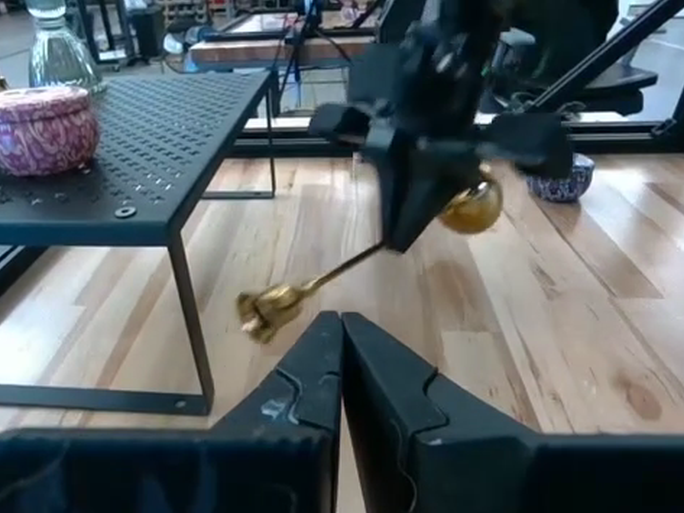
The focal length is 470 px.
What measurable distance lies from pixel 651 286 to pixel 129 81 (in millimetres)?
502

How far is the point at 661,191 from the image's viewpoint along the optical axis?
539mm

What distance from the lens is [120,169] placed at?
0.834 ft

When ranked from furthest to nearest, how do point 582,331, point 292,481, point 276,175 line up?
point 276,175, point 582,331, point 292,481

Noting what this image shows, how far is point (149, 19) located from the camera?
170.54 inches

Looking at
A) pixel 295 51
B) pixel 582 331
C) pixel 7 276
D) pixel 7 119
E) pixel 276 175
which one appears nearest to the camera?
pixel 7 119

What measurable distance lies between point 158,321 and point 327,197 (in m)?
0.250

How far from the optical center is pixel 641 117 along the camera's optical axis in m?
0.675

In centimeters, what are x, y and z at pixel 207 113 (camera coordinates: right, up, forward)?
(-10.1, 10.8, 34.5)

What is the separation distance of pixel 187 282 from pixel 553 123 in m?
0.223

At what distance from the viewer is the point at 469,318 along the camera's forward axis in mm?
358

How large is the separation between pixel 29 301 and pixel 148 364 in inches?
5.65

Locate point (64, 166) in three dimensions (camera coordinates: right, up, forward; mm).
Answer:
(-155, 50, 247)

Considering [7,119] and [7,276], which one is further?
[7,276]

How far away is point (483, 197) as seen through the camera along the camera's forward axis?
0.345m

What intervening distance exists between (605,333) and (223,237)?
330 mm

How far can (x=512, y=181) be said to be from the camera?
56.4 cm

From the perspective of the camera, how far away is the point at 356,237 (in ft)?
1.497

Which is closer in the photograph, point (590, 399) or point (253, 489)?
point (253, 489)

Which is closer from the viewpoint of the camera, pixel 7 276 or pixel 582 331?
pixel 582 331

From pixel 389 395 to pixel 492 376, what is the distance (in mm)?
264

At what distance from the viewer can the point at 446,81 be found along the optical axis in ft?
0.987

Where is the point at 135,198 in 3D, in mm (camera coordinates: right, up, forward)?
(-101, 28, 221)
